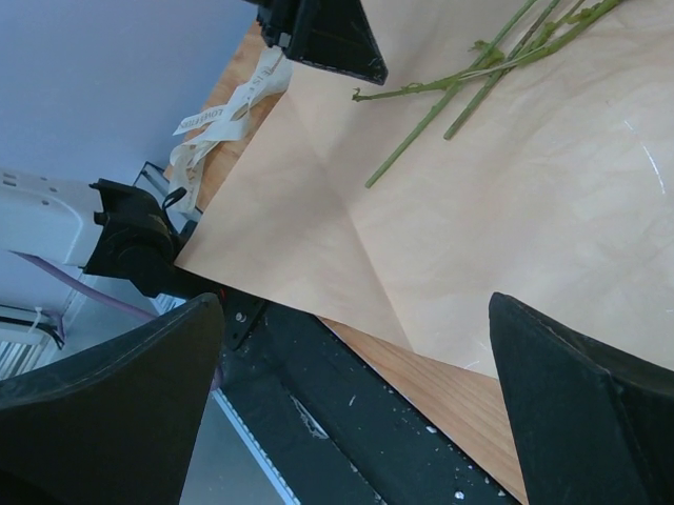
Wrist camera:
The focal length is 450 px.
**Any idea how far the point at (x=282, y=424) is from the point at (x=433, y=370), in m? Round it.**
0.15

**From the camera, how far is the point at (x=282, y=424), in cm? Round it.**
39

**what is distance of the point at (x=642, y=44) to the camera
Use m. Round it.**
0.30

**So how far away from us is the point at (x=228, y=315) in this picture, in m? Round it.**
0.47

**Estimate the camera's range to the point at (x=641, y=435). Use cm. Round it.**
7

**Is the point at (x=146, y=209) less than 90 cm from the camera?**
yes

